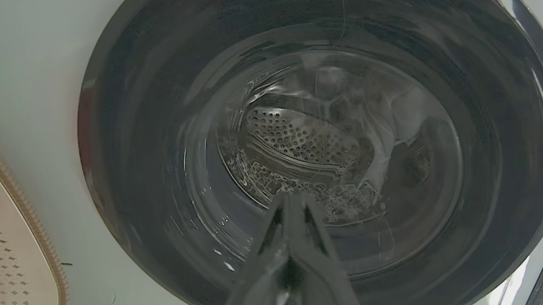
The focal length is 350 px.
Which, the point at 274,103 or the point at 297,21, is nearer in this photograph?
the point at 297,21

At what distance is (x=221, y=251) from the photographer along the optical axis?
17.77 inches

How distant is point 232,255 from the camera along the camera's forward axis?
45.6 cm

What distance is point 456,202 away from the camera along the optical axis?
355 millimetres

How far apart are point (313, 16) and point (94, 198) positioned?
30.1 centimetres

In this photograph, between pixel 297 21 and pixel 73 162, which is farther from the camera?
pixel 73 162

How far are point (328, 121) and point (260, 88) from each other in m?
0.083

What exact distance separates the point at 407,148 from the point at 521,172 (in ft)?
0.356

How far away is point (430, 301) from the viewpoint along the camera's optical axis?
0.412m

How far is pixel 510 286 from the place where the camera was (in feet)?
1.450

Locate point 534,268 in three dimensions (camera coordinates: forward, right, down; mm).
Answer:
(423, 350, 153)

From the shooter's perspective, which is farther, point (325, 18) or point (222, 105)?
point (222, 105)

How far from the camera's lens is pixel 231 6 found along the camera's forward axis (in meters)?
0.298

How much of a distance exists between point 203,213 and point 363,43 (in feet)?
0.872

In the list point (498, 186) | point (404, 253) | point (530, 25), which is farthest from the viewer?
point (404, 253)

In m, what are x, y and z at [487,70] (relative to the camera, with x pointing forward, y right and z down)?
(0.280, 0.176, -0.067)

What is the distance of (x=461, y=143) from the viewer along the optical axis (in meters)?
0.325

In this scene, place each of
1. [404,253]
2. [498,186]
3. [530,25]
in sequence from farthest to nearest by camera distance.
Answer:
[404,253] → [498,186] → [530,25]

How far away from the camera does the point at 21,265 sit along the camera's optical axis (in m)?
0.423

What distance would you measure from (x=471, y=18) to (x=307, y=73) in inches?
5.92

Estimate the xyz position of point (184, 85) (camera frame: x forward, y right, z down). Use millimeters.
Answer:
(347, -82, -64)

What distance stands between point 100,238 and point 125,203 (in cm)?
12.5

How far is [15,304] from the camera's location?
1.401 ft
